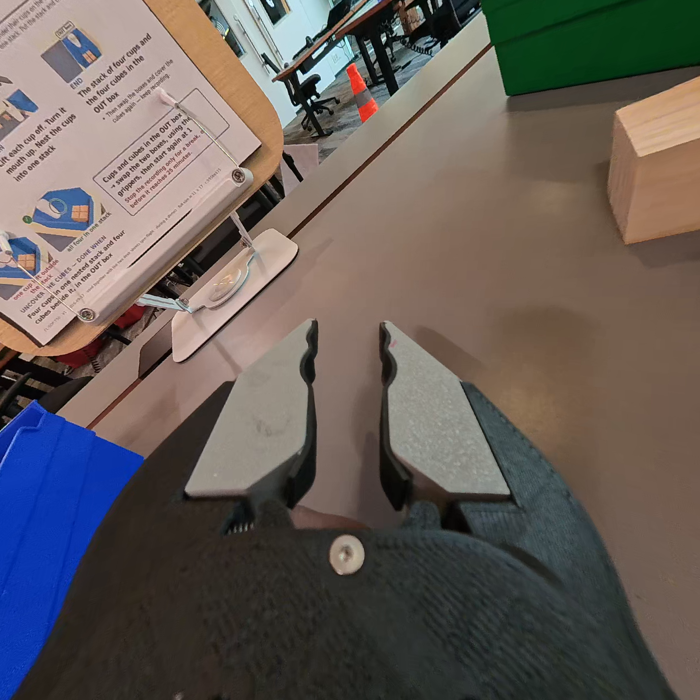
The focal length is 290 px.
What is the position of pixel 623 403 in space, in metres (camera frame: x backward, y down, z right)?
(-0.127, 0.023, 0.119)

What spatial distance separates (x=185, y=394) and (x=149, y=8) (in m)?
0.35

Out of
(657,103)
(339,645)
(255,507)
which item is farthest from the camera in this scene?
(657,103)

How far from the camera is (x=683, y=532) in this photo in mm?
100

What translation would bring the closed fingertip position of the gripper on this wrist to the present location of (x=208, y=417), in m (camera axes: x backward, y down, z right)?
(0.072, 0.033, -0.039)

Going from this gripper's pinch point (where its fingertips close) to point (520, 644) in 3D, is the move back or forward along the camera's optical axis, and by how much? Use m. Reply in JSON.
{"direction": "back", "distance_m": 0.112}

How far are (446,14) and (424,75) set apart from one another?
8.037 feet

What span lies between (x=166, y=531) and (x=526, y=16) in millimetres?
432

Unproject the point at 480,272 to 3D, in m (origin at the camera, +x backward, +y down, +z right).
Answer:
(-0.210, -0.055, 0.093)

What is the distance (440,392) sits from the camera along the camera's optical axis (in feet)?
0.30

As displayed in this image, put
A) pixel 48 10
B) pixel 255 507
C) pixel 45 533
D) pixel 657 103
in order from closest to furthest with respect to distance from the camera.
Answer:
1. pixel 255 507
2. pixel 657 103
3. pixel 45 533
4. pixel 48 10

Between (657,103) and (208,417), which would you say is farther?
(657,103)

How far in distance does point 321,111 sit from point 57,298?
573.8cm

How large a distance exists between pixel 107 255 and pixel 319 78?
5464 millimetres

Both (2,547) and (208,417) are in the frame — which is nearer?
(208,417)

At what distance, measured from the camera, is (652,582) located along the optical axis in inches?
3.84

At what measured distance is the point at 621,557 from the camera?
0.10 meters

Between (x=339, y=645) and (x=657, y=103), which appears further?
(x=657, y=103)

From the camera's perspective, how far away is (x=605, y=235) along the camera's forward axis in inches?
6.92

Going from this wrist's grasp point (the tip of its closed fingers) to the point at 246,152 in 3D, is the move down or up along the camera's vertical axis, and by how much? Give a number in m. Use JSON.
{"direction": "up", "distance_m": 0.178}

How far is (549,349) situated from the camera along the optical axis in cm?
15.6

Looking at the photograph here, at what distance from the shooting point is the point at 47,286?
26.9cm

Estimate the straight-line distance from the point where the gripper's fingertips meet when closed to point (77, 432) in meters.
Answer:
0.27

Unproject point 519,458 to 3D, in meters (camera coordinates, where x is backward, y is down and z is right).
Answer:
(-0.070, 0.026, 0.041)

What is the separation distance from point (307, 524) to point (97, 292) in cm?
28.2

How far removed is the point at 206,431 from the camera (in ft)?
0.25

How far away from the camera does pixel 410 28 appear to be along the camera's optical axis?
4.20 meters
